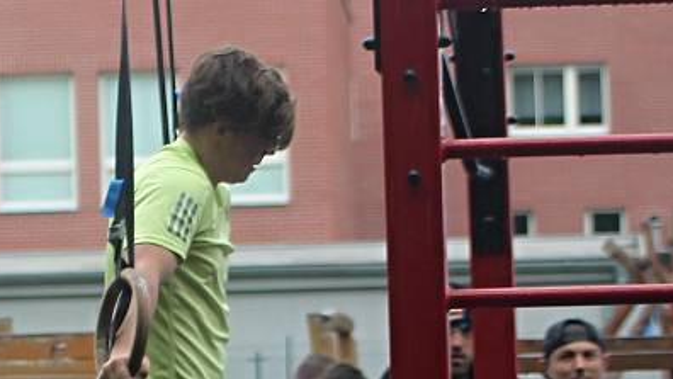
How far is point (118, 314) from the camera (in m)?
5.954
